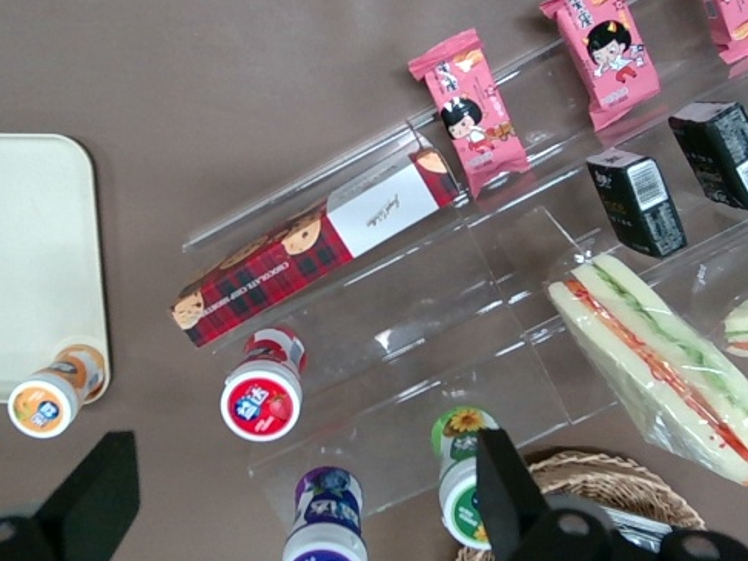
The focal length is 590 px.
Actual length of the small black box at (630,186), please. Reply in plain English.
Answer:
Estimated 3.2 inches.
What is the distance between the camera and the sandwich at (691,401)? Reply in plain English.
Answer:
That's 13.3 inches.
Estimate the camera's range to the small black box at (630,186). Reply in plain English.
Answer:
15.5 inches, roughly.
